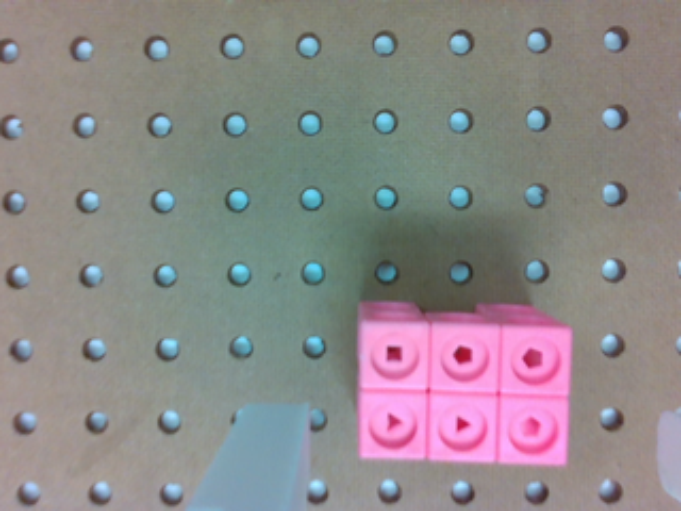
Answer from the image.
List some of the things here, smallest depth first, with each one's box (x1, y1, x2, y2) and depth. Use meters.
- pink toy block: [358, 302, 430, 390]; 0.183 m
- pink toy block: [428, 392, 498, 462]; 0.186 m
- pink toy block: [358, 390, 428, 460]; 0.186 m
- pink toy block: [500, 322, 572, 396]; 0.187 m
- pink toy block: [426, 313, 500, 394]; 0.187 m
- pink toy block: [498, 396, 568, 466]; 0.188 m

